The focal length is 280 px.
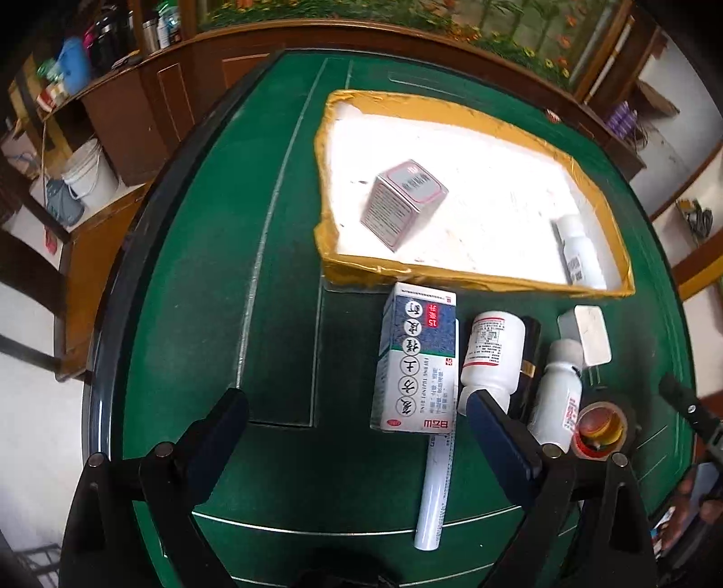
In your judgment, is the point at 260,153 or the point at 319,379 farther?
the point at 260,153

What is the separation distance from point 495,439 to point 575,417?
103 millimetres

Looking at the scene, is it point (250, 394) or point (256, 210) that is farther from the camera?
point (256, 210)

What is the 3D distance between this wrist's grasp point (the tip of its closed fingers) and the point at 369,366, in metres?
0.032

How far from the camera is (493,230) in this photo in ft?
0.679

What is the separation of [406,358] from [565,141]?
0.582 meters

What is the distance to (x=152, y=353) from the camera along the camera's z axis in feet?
0.476

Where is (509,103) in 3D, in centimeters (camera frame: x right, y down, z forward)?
(30.1, -41.1, 37.1)

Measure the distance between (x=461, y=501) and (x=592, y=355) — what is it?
0.148m

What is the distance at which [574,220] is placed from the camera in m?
0.195

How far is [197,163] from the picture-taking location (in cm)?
20.4

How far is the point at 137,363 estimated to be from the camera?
0.461ft

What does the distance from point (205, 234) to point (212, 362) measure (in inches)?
3.82

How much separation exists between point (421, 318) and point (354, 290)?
2.12 inches

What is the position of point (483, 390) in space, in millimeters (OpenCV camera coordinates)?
(52, 33, 103)

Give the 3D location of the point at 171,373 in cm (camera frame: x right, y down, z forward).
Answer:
(-11.7, 3.9, 14.3)

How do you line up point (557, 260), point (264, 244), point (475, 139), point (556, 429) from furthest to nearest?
point (475, 139), point (557, 260), point (264, 244), point (556, 429)

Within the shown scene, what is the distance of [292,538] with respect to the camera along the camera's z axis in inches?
4.59

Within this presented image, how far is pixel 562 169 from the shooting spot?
0.786 feet

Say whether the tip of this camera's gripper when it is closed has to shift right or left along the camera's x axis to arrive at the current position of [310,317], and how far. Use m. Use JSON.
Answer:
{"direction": "left", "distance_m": 0.029}

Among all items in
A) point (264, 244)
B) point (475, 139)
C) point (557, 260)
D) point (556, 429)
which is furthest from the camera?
point (475, 139)

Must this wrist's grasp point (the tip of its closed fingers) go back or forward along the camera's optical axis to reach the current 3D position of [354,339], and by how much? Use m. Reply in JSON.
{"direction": "forward", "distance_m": 0.036}

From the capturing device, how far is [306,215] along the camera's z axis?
196 mm

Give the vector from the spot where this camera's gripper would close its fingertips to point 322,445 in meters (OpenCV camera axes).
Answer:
(-0.019, 0.041, 0.011)

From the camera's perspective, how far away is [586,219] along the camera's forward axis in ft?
0.730

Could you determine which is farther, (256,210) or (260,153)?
(260,153)

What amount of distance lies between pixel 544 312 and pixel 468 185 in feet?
0.425
